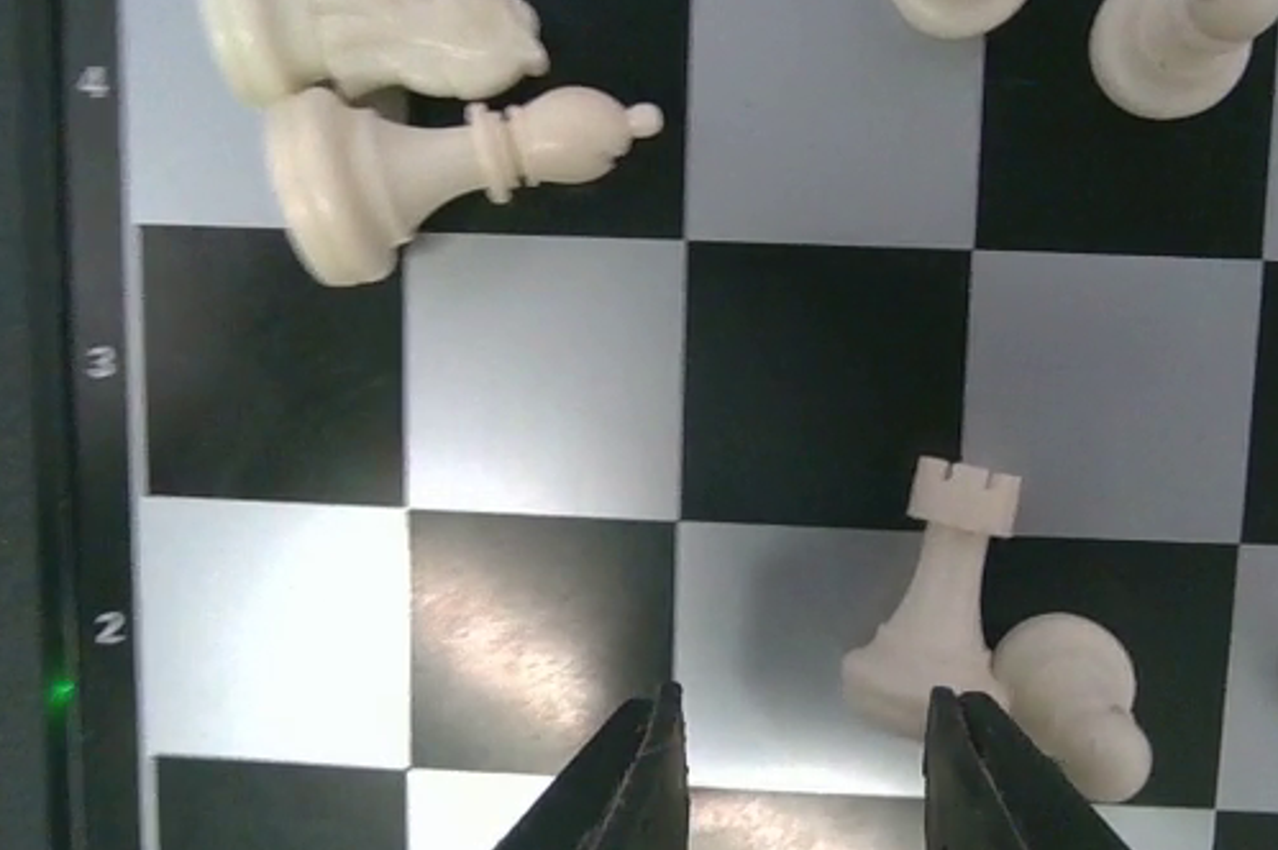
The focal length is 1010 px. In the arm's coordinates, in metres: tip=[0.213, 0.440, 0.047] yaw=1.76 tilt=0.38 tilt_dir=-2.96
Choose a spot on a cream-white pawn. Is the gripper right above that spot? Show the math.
Cream-white pawn: at (1181, 21)
Going straight down, the gripper lands at: (803, 674)
Error right in the image ~ 0.035 m
Error up in the image ~ 0.068 m
Image right, in the arm's axes = (cos(yaw), sin(yaw)) = (cos(1.76), sin(1.76)) = (-0.188, 0.982)
Image up, in the arm's axes = (-sin(yaw), cos(yaw)) = (-0.982, -0.188)
Move = error right * image right + error up * image up = 0.035 * (-0.188, 0.982) + 0.068 * (-0.982, -0.188) = (-0.073, 0.022) m
Target = tip + move = (0.213, 0.440) + (-0.073, 0.022) = (0.140, 0.462) m
Distance to move = sqrt((-0.073)**2 + 0.022**2) = 0.076 m
Lined up (within 0.02 m)? 0.076 >= 0.02, so no
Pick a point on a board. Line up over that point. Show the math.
Board: at (408, 521)
Going straight down, the gripper lands at: (803, 674)
Error right in the image ~ -0.045 m
Error up in the image ~ 0.018 m
Image right, in the arm's axes = (cos(yaw), sin(yaw)) = (cos(1.76), sin(1.76)) = (-0.188, 0.982)
Image up, in the arm's axes = (-sin(yaw), cos(yaw)) = (-0.982, -0.188)
Move = error right * image right + error up * image up = -0.045 * (-0.188, 0.982) + 0.018 * (-0.982, -0.188) = (-0.009, -0.048) m
Target = tip + move = (0.213, 0.440) + (-0.009, -0.048) = (0.204, 0.392) m
Distance to move = sqrt((-0.009)**2 + (-0.048)**2) = 0.049 m
Lined up to begin with (within 0.02 m)? 0.049 >= 0.02, so no
